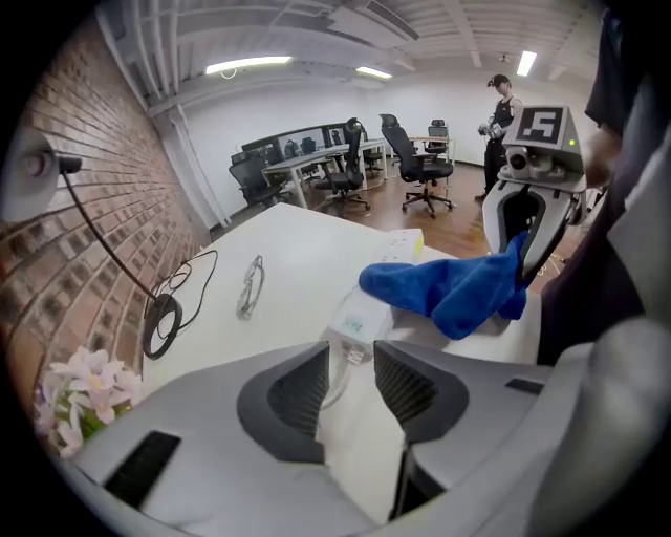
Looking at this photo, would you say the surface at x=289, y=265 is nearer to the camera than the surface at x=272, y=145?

yes

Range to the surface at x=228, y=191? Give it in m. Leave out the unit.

2.62

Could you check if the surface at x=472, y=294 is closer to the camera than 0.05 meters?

no

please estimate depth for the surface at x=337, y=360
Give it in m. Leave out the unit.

0.16

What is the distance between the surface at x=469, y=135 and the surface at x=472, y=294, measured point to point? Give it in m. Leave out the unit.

4.92

